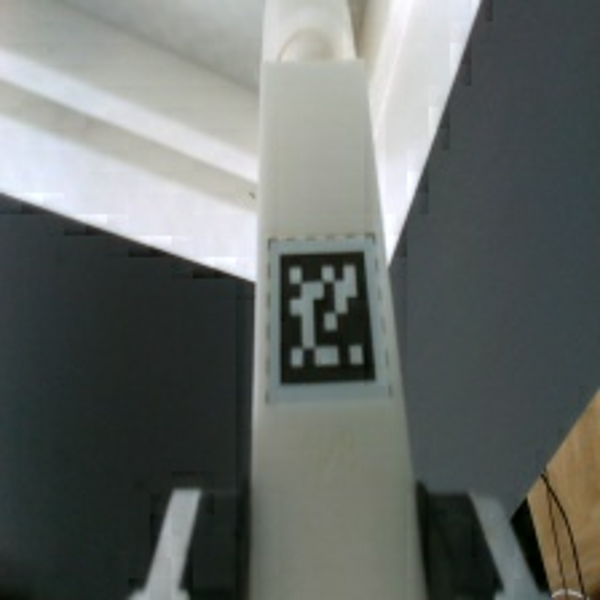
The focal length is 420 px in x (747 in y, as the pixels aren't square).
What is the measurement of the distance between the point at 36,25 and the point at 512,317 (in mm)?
230

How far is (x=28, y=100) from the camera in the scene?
0.143 m

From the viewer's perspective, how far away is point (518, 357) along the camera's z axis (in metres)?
0.245

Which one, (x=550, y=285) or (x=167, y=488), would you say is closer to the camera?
(x=550, y=285)

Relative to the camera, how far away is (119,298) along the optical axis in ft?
0.705

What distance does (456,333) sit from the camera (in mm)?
235

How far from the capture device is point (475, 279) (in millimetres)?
220

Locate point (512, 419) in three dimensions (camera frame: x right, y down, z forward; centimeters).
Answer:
(13.2, 4.4, 26.9)

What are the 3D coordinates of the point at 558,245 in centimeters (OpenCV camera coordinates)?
(12.7, -1.4, 21.2)

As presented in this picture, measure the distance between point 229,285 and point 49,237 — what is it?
83 mm

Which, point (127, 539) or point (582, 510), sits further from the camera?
point (582, 510)

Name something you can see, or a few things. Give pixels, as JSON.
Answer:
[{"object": "held leg", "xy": [328, 269]}]

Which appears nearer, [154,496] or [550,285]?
[550,285]

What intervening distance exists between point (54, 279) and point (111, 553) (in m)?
0.156

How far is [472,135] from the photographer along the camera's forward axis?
18.5cm

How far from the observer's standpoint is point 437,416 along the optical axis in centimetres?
26.5

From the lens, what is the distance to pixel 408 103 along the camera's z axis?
0.145m

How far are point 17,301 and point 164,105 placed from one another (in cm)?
12.3
